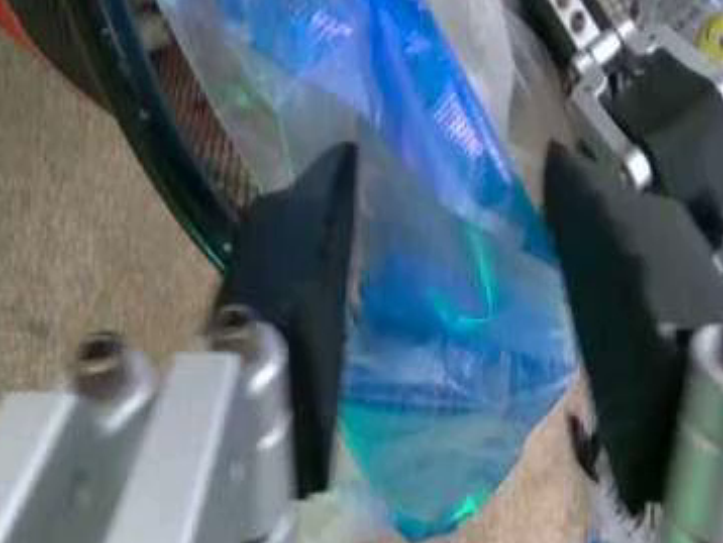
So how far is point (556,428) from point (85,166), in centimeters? 55.2 cm.
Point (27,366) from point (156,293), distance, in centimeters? 8.3 cm.
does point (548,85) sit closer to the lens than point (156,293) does Yes.
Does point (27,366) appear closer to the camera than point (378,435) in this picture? No.
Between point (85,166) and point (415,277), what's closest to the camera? Point (415,277).
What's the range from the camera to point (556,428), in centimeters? 75.5 cm.
